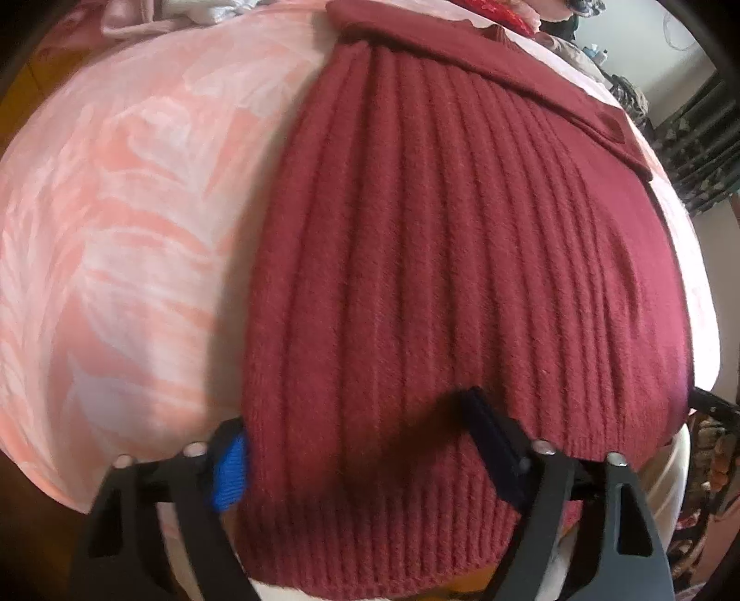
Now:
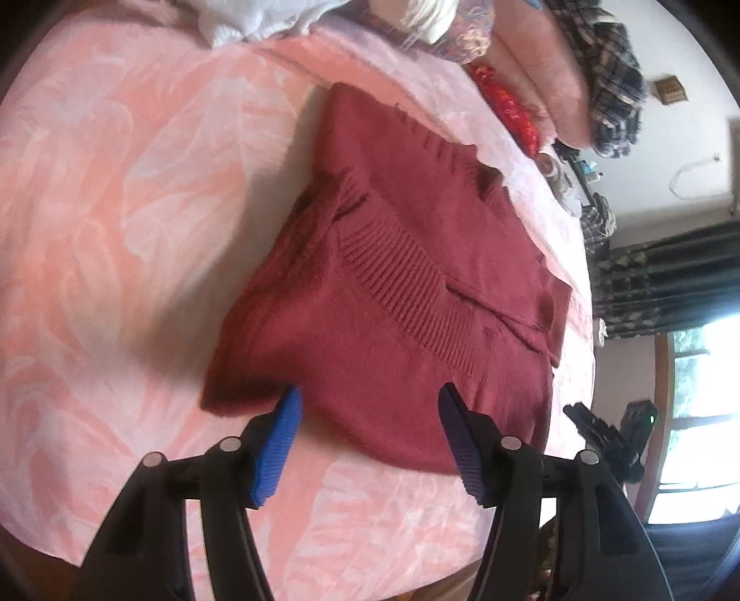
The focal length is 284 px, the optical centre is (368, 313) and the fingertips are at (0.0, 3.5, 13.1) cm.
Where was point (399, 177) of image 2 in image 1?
[413, 27]
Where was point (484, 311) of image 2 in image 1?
[549, 110]
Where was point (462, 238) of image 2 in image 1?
[494, 54]
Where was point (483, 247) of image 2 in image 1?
[517, 63]
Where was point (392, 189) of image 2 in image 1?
[409, 31]
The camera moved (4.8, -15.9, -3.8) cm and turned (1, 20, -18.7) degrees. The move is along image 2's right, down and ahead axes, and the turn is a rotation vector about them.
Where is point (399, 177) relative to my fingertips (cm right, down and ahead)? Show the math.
In image 1: (413, 27)
Lens distortion: too large to triangulate
Estimated depth ~ 25.6 cm
Right of the camera ~ 3.1 cm
Down from the camera ~ -13.5 cm
Offset = (right, down, depth) - fingertips = (3.1, -13.5, 25.6) - (0.0, 3.5, 13.1) = (3.1, -17.0, 12.5) cm
Would closing now pinch that exact spot? no
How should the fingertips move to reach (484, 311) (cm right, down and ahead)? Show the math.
In image 1: (549, 110)
Lens distortion: too large to triangulate
Estimated depth ~ 31.2 cm
Right of the camera ~ 13.5 cm
Down from the camera ~ -0.3 cm
Offset = (right, down, depth) - fingertips = (13.5, -0.3, 31.2) - (0.0, 3.5, 13.1) = (13.5, -3.8, 18.1) cm
Would closing now pinch that exact spot? no
